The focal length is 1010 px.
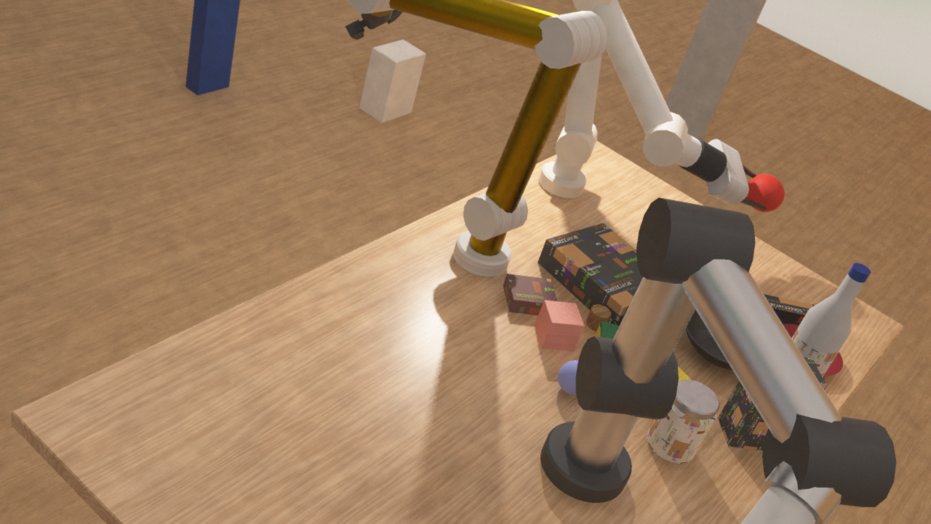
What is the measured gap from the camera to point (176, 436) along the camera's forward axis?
1381 millimetres

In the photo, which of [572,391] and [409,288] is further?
[409,288]

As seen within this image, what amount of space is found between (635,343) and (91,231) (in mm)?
2185

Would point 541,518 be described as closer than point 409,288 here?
Yes

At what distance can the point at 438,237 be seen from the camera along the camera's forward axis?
191.7cm

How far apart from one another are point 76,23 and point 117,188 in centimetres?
114.3

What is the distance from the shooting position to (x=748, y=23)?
418.9cm

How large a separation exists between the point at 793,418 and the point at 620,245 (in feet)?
2.65

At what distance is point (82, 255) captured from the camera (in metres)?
2.94

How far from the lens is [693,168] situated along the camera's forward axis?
1.94 meters

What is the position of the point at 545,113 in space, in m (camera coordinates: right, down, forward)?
(0.131, -0.245, 1.657)

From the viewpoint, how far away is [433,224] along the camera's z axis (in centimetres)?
194.8

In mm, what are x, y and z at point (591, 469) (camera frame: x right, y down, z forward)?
(185, 304, 1474)

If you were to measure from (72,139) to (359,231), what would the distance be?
1.02m

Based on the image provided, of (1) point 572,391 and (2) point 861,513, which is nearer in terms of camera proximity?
(1) point 572,391

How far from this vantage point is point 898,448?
3.20 m

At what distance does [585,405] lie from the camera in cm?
139.9

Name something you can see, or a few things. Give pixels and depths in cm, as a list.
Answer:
- cube [558,325]: 170.4 cm
